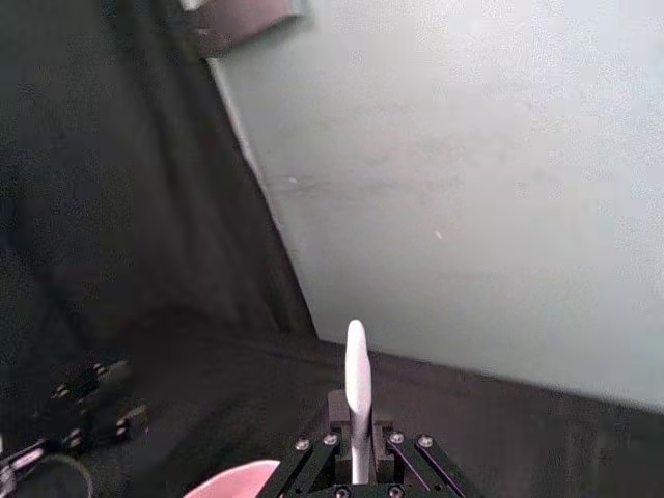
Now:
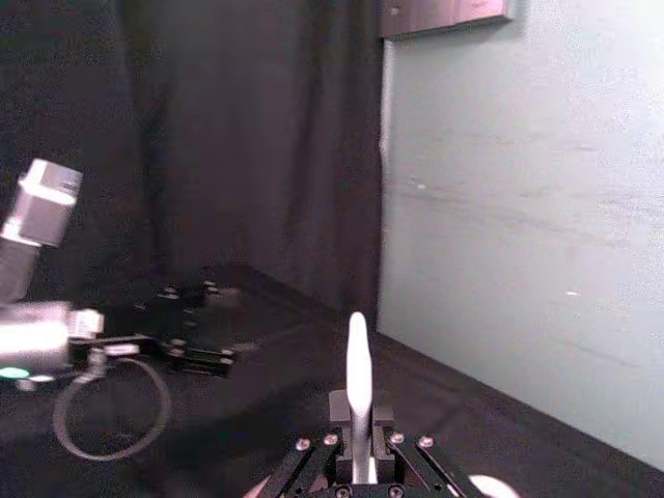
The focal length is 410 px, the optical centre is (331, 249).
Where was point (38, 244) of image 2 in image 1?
out of view
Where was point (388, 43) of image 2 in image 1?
[212, 60]
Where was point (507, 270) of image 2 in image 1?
[385, 229]
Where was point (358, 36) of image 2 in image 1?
[181, 65]
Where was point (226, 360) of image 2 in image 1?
[121, 430]
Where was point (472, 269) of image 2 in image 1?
[359, 237]
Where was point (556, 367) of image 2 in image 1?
[450, 296]
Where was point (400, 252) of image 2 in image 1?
[301, 241]
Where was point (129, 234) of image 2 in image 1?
[40, 325]
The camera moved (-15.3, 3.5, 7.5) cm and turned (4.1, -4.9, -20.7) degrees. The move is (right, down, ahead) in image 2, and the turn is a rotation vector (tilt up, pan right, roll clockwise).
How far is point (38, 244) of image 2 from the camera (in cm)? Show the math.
Same point in image 1: out of view, so can't triangulate
Estimated depth: about 27.2 cm
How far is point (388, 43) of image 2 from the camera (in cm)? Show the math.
Same point in image 1: (212, 60)
Lens distortion: small
Corrected for the turn = (212, 60) rotated by (-4.1, 4.9, 20.7) degrees = (317, 74)
Disparity in x = 317 - 388 = -71 px
Pixels from centre = 317 - 331 = -14 px
Depth = (focal length * move right - pixels from centre * move ahead) / disparity = (410 * (-15.3) - (-14) * 7.5) / (-71) = (-6273 - (-105)) / (-71) = -6168 / (-71) = 86.9 cm
